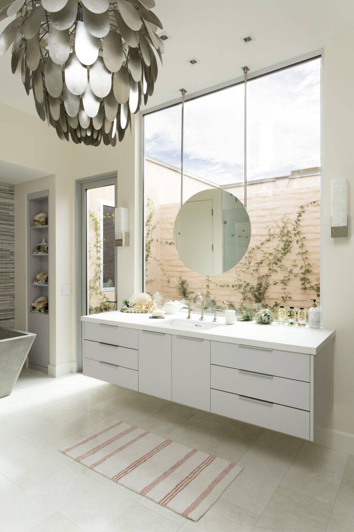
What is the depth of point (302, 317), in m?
2.719
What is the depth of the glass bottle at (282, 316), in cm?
282.0
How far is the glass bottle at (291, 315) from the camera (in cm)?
275.0
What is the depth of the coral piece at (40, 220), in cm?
431.6
